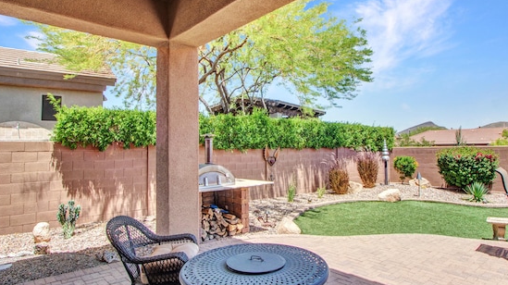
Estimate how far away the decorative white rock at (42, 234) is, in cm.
459.0
